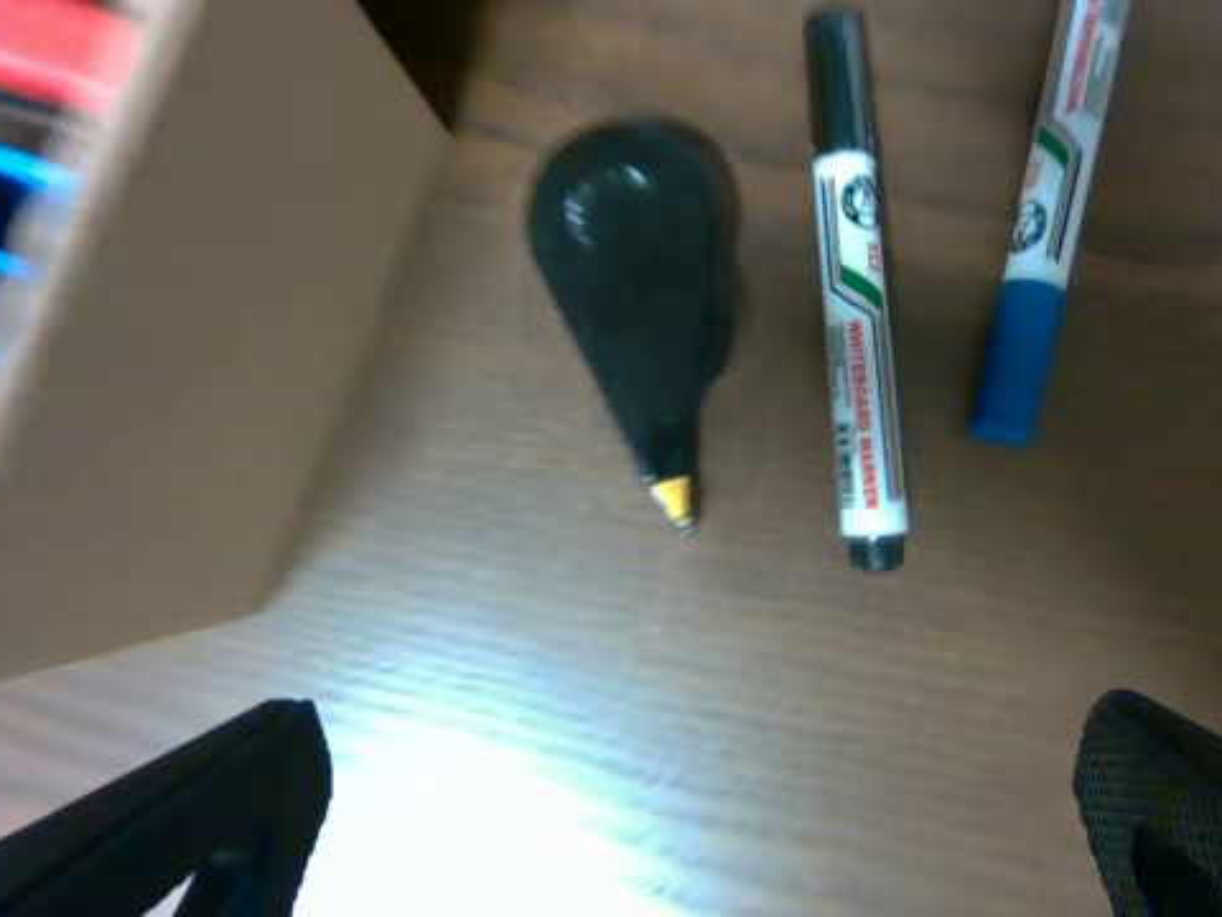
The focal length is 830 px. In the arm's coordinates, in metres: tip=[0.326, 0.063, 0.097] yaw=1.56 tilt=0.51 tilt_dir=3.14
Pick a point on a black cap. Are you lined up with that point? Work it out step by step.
Black cap: at (838, 128)
Going straight down, the gripper lands at: (695, 632)
Offset right in the image ≈ 0.035 m
Offset up in the image ≈ 0.122 m
Image right, in the arm's axes = (cos(yaw), sin(yaw)) = (cos(1.56), sin(1.56)) = (0.011, 1.000)
Image up, in the arm's axes = (-sin(yaw), cos(yaw)) = (-1.000, 0.011)
Move = offset right × image right + offset up × image up = 0.035 × (0.011, 1.000) + 0.122 × (-1.000, 0.011) = (-0.122, 0.036) m
New position = tip + move = (0.326, 0.063) + (-0.122, 0.036) = (0.204, 0.099) m
Distance to move = √((-0.122)² + 0.036²) = 0.127 m
Lined up (within 0.02 m)? 0.127 ≥ 0.02, so no
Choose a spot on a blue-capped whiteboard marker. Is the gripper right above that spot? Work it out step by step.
Blue-capped whiteboard marker: at (1037, 284)
Going straight down, the gripper lands at: (695, 632)
Offset right in the image ≈ 0.082 m
Offset up in the image ≈ 0.085 m
Image right, in the arm's axes = (cos(yaw), sin(yaw)) = (cos(1.56), sin(1.56)) = (0.011, 1.000)
Image up, in the arm's axes = (-sin(yaw), cos(yaw)) = (-1.000, 0.011)
Move = offset right × image right + offset up × image up = 0.082 × (0.011, 1.000) + 0.085 × (-1.000, 0.011) = (-0.084, 0.083) m
New position = tip + move = (0.326, 0.063) + (-0.084, 0.083) = (0.242, 0.146) m
Distance to move = √((-0.084)² + 0.083²) = 0.118 m
Lined up (within 0.02 m)? 0.118 ≥ 0.02, so no
